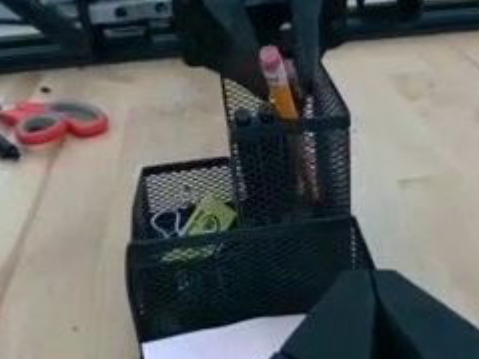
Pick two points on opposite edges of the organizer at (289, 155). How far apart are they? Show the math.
Physical size ≈ 5.1 cm
Edge pixels: (230, 152), (350, 140)
Apparent size = sqrt((350 - 230)^2 + (152 - 140)^2) = 121 px
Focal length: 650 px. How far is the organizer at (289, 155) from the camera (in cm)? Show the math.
Depth = focal length * physical size / apparent size = 650 * 5.1 / 121 = 27.4 cm
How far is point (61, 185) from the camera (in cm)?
43.9
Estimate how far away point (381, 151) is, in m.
0.46
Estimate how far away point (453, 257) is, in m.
0.35
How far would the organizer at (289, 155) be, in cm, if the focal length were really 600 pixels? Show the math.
Depth = focal length * physical size / apparent size = 600 * 5.1 / 121 = 25.3 cm
